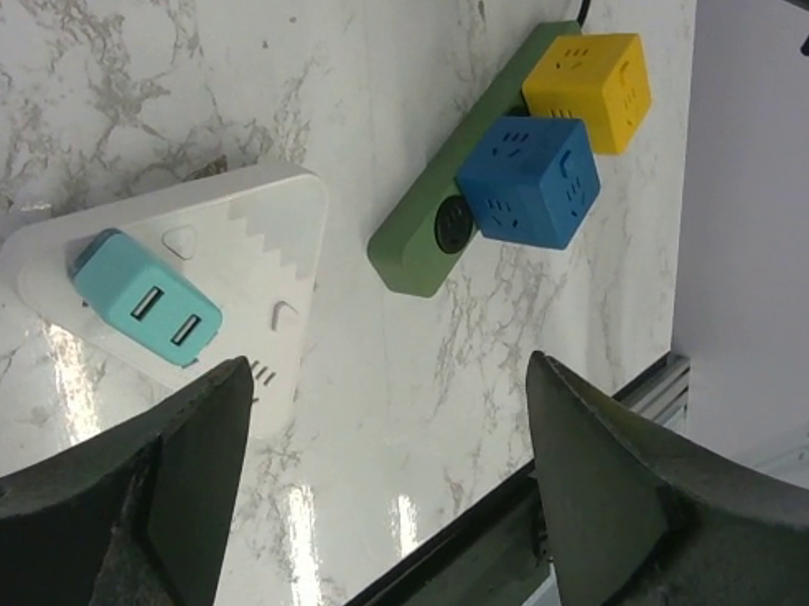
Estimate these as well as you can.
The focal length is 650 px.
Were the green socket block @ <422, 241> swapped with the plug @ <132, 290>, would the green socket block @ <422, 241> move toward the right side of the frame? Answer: no
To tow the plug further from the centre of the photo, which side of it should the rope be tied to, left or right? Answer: left
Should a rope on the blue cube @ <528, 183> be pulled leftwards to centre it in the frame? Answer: yes
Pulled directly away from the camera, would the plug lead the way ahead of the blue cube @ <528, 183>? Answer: no
